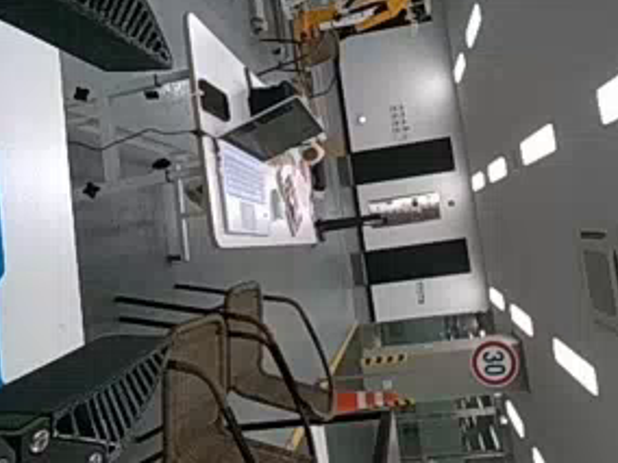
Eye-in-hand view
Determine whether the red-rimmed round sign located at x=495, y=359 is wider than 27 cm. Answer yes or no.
yes

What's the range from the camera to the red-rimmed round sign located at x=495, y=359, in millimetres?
4605

